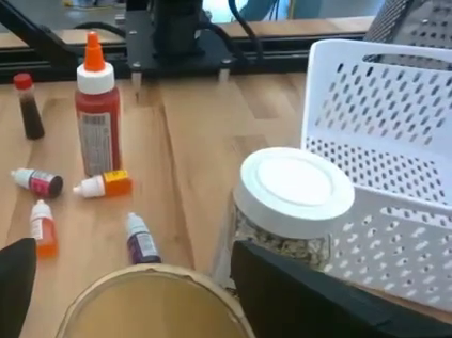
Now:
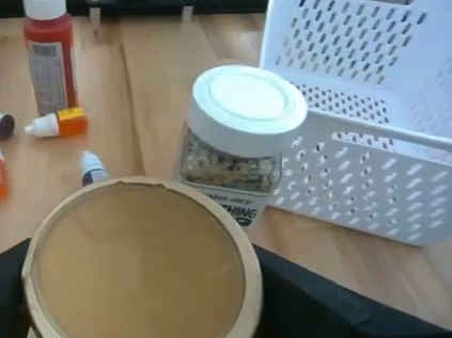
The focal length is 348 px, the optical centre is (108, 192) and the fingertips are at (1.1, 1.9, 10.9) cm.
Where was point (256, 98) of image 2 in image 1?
[303, 183]
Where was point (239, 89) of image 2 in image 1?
[287, 173]
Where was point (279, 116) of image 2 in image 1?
[326, 202]
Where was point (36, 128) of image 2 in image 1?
[84, 189]
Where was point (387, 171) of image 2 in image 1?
[445, 246]
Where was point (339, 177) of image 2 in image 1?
[391, 249]
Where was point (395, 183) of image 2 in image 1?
out of view
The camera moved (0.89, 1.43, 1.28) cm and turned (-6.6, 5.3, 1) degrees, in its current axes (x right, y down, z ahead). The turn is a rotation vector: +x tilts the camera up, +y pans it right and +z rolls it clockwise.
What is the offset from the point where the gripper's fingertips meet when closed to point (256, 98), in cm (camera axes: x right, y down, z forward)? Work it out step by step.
Same point in image 1: (303, 183)
Lens distortion: small
Corrected for the turn = (303, 183) rotated by (6.6, -5.3, -1) degrees = (264, 141)
Disparity in y = 141 - 98 = 43 px
Pixels from centre = 141 - 192 = -51 px
Depth = (focal length * move down - pixels from centre * move ahead) / disparity = (348 * 1.43 - (-51) * 1.28) / 43 = (497.64 - (-65.28)) / 43 = 562.92 / 43 = 13.1 cm
Right of the camera = (x - centre x) * depth / focal length = (256 - 108) * 13.1 / 348 = 5.6 cm
Down from the camera = (y - centre y) * depth / focal length = (98 - 192) * 13.1 / 348 = -3.5 cm
From the fingertips = (right, down, depth) - fingertips = (5.6, -3.5, 13.1) - (1.1, 1.9, 10.9) = (4.5, -5.4, 2.2) cm
Would the fingertips close on that exact spot? no
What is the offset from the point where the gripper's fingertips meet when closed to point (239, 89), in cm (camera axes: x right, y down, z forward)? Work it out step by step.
Same point in image 1: (287, 173)
Lens distortion: small
Corrected for the turn = (287, 173) rotated by (6.6, -5.3, -1) degrees = (249, 131)
Disparity in y = 131 - 89 = 42 px
Pixels from centre = 131 - 192 = -61 px
Depth = (focal length * move down - pixels from centre * move ahead) / disparity = (348 * 1.43 - (-61) * 1.28) / 42 = (497.64 - (-78.08)) / 42 = 575.72 / 42 = 13.7 cm
Right of the camera = (x - centre x) * depth / focal length = (239 - 108) * 13.7 / 348 = 5.2 cm
Down from the camera = (y - centre y) * depth / focal length = (89 - 192) * 13.7 / 348 = -4.1 cm
From the fingertips = (right, down, depth) - fingertips = (5.2, -4.1, 13.7) - (1.1, 1.9, 10.9) = (4.1, -6.0, 2.8) cm
Would the fingertips close on that exact spot? no
